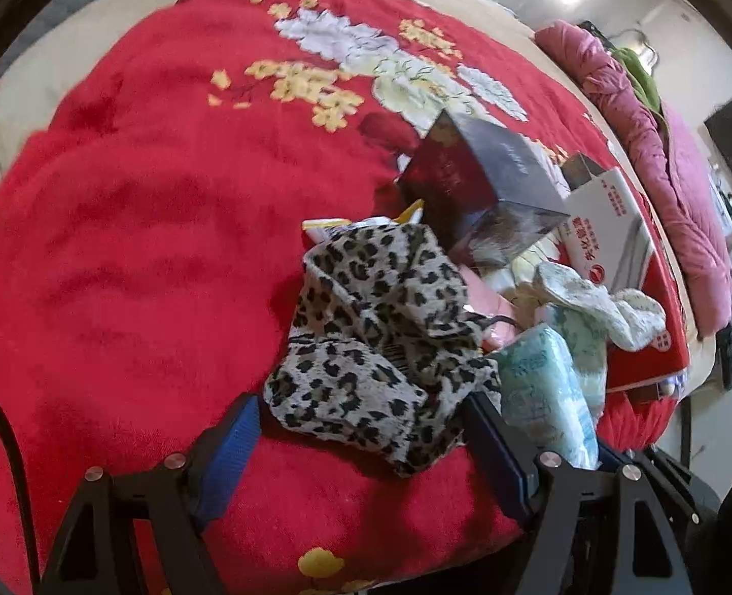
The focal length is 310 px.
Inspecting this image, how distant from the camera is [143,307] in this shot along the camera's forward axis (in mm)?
110

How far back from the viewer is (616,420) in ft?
0.645

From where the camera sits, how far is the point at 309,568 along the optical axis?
86mm

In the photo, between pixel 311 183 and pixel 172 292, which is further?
pixel 311 183

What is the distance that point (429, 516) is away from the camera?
0.112 meters

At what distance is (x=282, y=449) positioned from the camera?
0.355 feet

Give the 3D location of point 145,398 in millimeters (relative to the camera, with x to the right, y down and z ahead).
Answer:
(-88, 39, 97)

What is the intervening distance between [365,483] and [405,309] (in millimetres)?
73

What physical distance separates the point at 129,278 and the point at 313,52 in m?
0.275

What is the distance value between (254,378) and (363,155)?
153 mm

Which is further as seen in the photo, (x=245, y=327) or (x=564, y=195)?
(x=564, y=195)

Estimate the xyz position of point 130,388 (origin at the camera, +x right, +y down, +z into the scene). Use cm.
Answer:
(-9.6, 3.5, 9.6)

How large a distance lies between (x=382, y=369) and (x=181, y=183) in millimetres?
129

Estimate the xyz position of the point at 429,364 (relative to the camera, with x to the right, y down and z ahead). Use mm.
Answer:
(23, 24, 108)

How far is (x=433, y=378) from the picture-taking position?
106 mm

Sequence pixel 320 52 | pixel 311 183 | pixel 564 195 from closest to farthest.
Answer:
pixel 311 183 < pixel 320 52 < pixel 564 195

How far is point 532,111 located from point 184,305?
0.489 metres

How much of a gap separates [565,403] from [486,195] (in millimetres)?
104

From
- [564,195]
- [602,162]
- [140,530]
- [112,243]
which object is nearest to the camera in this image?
[140,530]

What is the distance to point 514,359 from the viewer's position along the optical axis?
129 millimetres

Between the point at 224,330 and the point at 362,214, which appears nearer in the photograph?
the point at 224,330

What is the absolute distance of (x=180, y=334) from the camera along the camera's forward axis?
11.3 cm

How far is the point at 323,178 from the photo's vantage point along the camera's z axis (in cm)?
17.1
